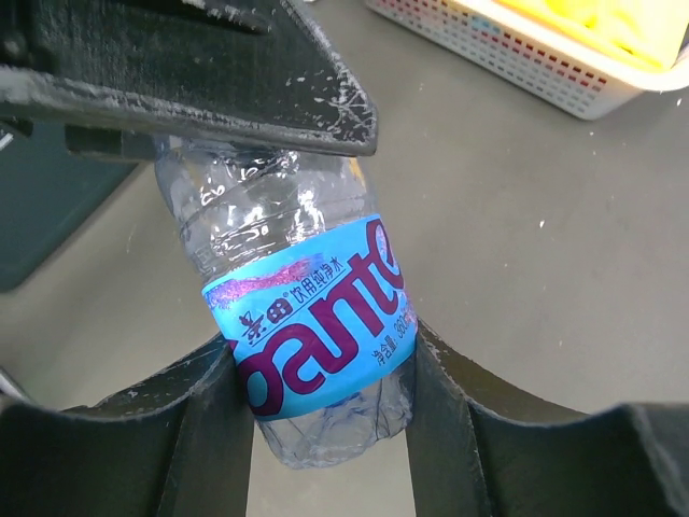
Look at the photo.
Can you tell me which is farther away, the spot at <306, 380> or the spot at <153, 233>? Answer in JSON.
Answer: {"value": "spot at <153, 233>"}
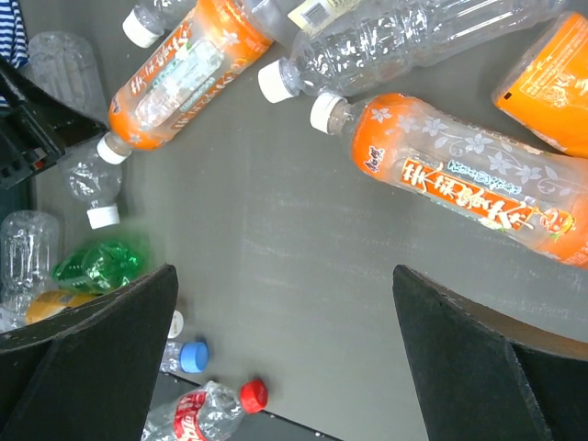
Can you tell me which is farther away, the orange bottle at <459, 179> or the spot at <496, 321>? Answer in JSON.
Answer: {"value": "orange bottle at <459, 179>"}
